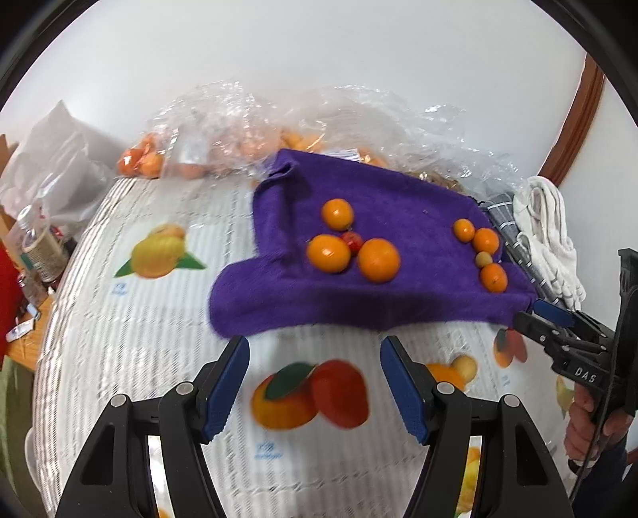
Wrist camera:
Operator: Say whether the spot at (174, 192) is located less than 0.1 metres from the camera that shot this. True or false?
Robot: false
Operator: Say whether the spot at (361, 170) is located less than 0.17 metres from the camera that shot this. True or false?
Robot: false
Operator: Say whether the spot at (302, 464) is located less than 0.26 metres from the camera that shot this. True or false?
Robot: true
